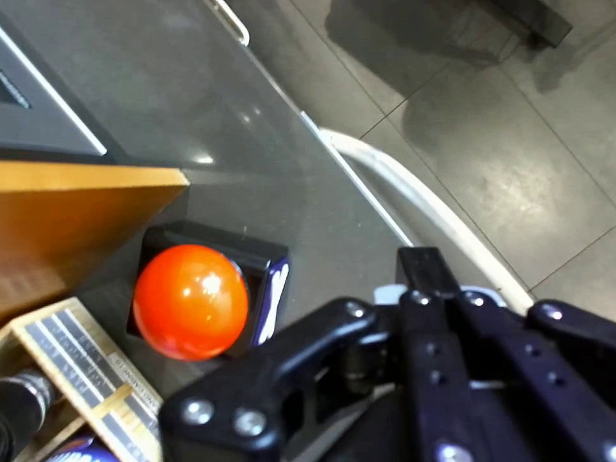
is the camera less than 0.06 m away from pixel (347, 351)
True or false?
False
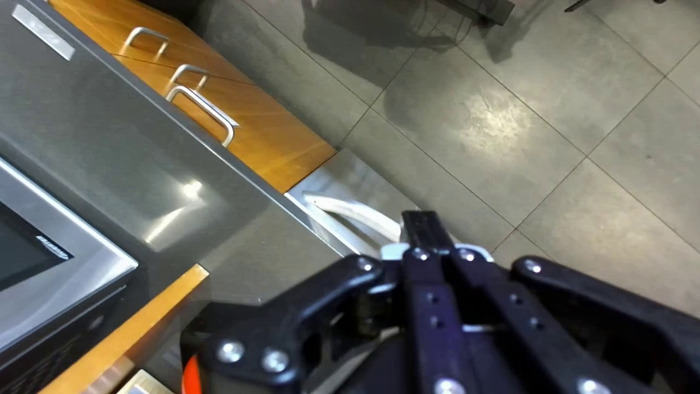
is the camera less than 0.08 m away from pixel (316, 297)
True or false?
False
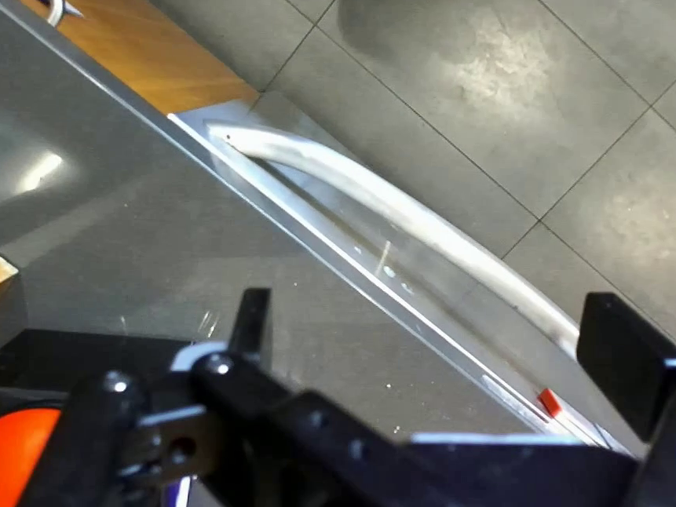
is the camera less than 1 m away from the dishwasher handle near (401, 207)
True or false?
True
